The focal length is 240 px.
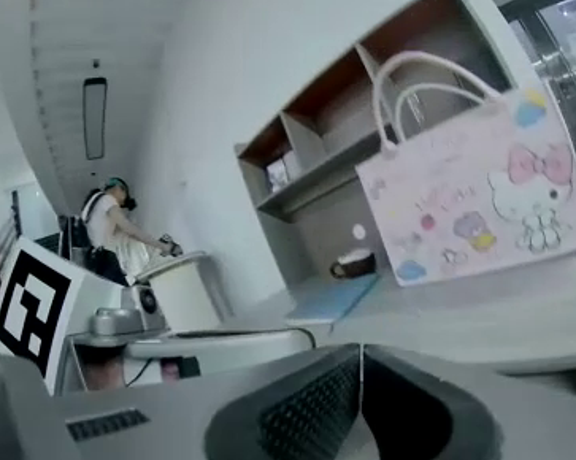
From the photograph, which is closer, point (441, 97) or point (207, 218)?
point (441, 97)

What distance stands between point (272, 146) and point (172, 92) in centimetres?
142.6

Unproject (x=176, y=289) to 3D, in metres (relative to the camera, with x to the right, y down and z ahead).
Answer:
(-0.637, 0.326, 1.371)

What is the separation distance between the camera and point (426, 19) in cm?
38.5

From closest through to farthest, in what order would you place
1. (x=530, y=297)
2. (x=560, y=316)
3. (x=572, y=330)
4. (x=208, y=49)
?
(x=572, y=330) → (x=560, y=316) → (x=530, y=297) → (x=208, y=49)

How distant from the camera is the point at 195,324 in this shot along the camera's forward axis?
1.394 metres

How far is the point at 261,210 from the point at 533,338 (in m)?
0.899

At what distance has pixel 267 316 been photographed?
26.01 inches

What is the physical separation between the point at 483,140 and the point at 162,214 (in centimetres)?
279.6

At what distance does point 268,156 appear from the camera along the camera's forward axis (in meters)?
0.972

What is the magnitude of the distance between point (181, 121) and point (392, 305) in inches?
72.91

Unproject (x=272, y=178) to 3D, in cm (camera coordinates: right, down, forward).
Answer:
(-6.7, -20.4, 97.4)

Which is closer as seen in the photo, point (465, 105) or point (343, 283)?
point (465, 105)

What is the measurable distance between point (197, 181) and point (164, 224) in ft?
3.948

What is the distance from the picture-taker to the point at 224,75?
116.0 centimetres

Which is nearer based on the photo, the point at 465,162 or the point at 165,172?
the point at 465,162

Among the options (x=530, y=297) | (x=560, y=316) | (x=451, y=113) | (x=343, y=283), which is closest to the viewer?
(x=560, y=316)

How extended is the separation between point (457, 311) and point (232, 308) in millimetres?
1696

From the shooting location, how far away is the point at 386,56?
51.1cm

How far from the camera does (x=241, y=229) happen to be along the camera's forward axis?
133.6 centimetres

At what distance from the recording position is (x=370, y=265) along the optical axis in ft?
2.007

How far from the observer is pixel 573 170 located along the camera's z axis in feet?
0.533

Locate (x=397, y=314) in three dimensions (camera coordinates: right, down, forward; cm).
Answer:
(16.0, 13.2, 32.5)
